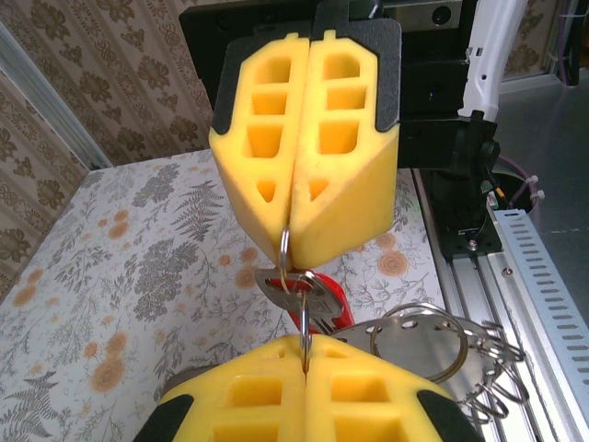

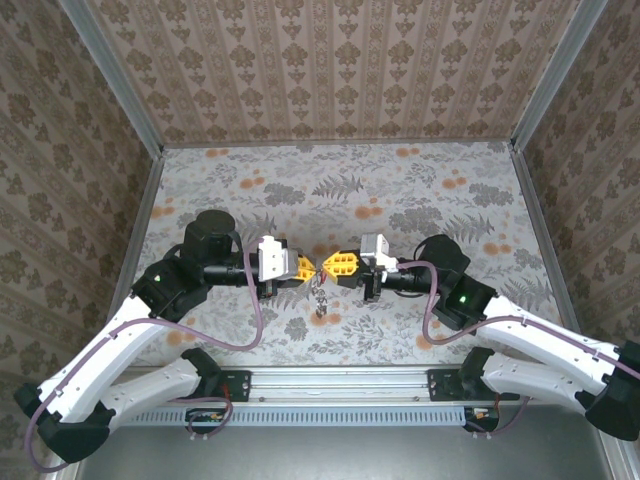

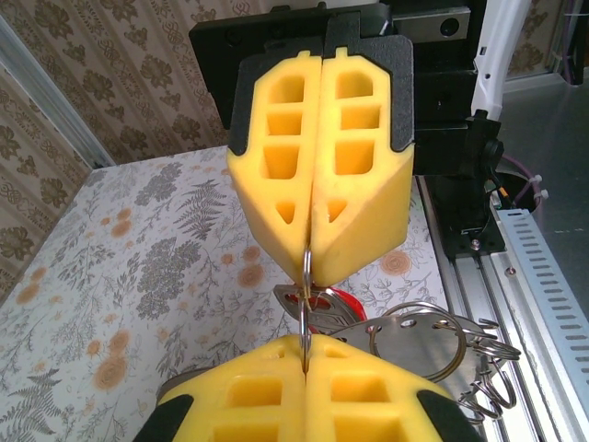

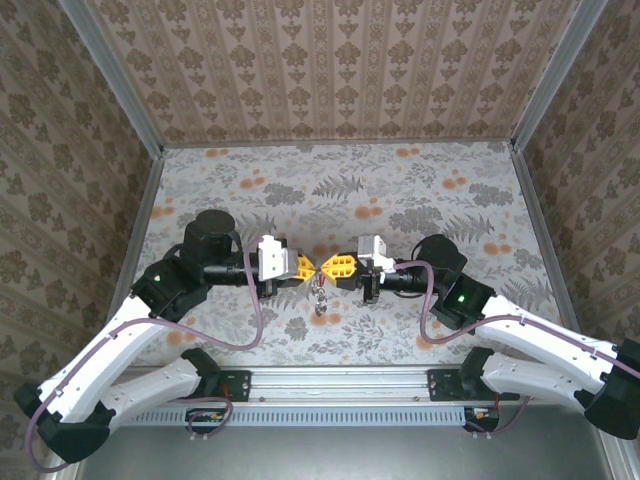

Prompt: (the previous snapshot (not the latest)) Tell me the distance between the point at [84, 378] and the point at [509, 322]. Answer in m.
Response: Roughly 0.530 meters.

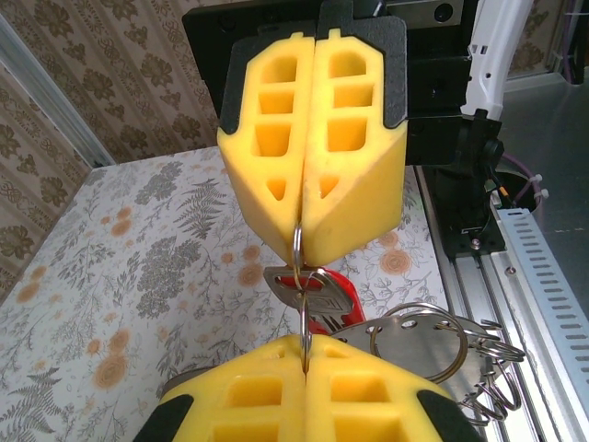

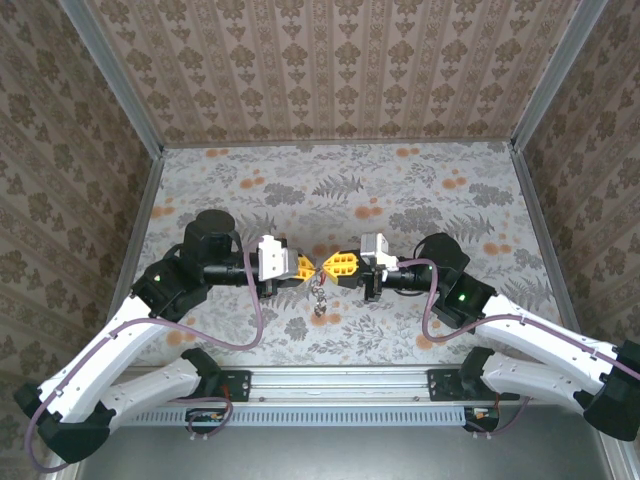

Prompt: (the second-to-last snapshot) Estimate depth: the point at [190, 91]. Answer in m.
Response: Roughly 0.759 meters.

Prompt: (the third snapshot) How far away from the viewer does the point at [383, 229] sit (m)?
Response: Roughly 0.096 meters.

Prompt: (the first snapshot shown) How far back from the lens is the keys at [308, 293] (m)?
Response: Roughly 0.095 meters.

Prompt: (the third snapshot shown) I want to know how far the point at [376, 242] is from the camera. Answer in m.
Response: Roughly 0.097 meters.

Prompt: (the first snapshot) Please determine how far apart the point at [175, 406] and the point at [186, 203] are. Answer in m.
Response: Roughly 0.640 meters.

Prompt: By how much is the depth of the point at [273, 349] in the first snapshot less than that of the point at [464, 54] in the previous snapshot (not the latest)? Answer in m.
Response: 0.049 meters.

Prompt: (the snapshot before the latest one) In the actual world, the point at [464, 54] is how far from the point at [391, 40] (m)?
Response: Roughly 0.048 meters.

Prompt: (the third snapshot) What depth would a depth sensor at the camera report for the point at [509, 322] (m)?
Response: Roughly 0.389 meters.

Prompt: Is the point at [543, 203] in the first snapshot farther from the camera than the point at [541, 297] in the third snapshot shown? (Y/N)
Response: Y.

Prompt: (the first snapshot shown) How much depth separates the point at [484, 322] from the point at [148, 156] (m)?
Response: Roughly 0.508 meters.

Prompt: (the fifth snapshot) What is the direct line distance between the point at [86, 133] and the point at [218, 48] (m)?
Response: Roughly 0.863 meters.

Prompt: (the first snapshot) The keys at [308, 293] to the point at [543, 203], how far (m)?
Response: Roughly 0.512 meters.

